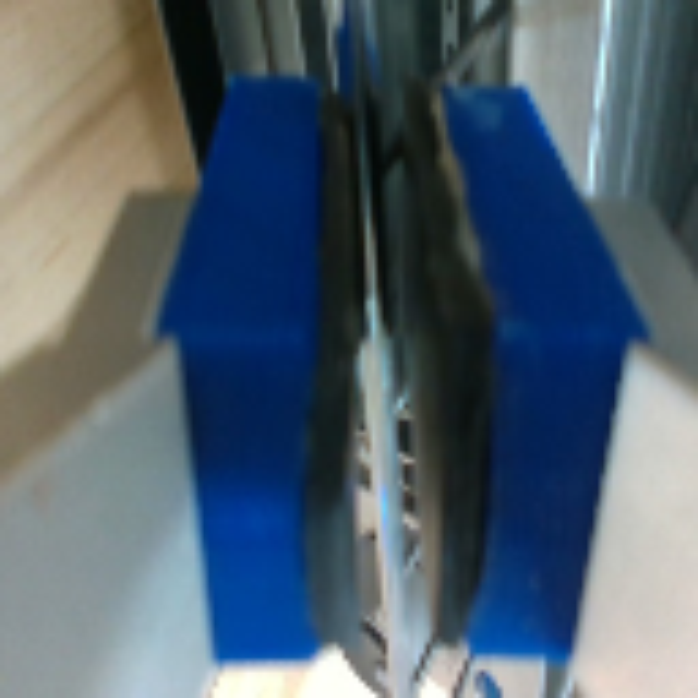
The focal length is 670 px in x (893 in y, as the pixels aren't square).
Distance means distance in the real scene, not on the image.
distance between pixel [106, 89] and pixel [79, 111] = 0.008m
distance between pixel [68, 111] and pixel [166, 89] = 0.027m
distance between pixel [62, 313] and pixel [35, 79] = 0.038m
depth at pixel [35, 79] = 0.136m
